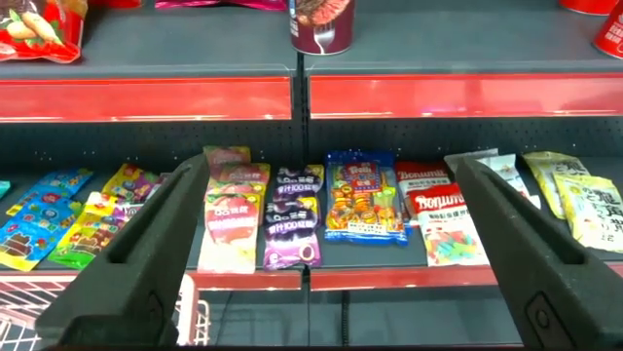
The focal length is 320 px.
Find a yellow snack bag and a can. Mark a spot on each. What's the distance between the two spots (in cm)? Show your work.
Yellow snack bag: at (548, 164), depth ~ 77.3 cm
Can: at (321, 18), depth ~ 29.1 cm
Difference in the image plane ~ 58.1 cm
Depth difference = 77.3 - 29.1 = 48.2 cm
Straight-line distance = sqrt(difference in the image plane**2 + depth difference**2) = sqrt(58.1**2 + 48.2**2) = 75.5 cm
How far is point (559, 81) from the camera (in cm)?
29.1
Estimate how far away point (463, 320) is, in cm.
94.2
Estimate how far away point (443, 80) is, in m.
0.290
